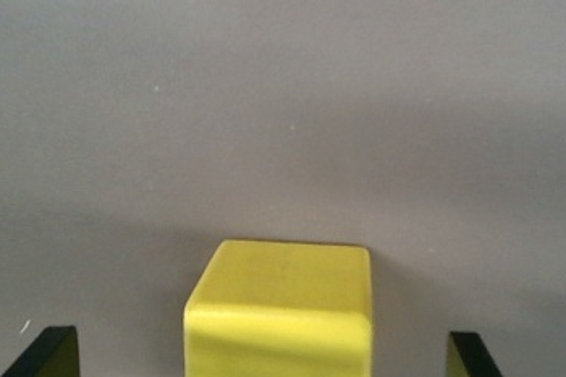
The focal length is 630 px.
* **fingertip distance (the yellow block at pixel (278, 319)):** 0.7 cm.
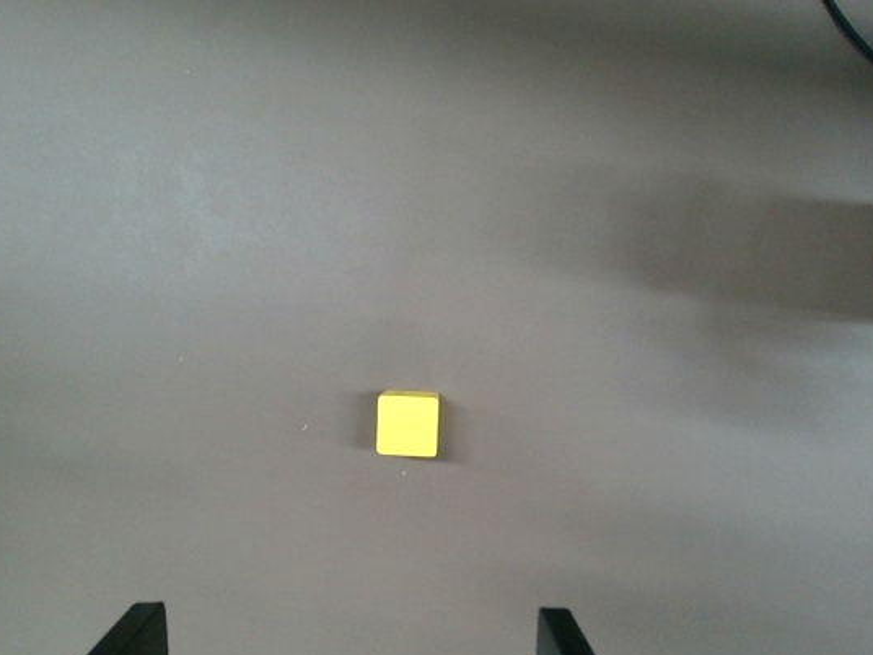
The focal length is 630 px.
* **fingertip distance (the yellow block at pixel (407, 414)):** 36.1 cm.
